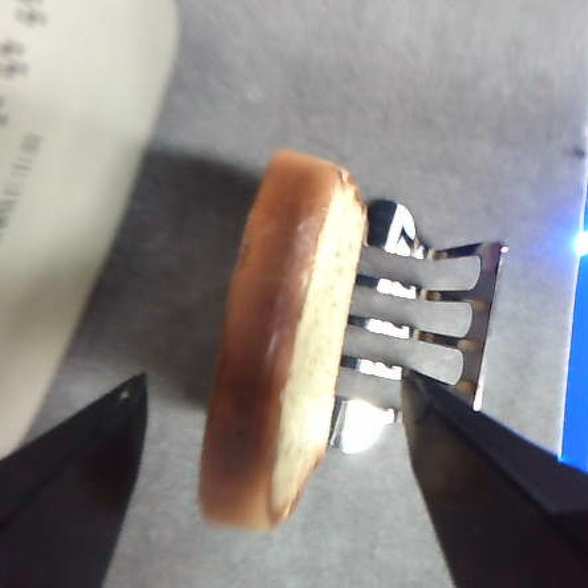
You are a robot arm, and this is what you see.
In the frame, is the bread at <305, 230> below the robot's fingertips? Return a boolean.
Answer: False.
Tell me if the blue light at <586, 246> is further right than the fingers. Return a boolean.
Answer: true
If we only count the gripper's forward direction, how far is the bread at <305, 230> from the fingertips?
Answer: Approximately 1.4 in.
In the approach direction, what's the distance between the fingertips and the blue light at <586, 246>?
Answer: I'd say 6.6 in.
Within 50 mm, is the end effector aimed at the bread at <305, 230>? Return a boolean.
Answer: true
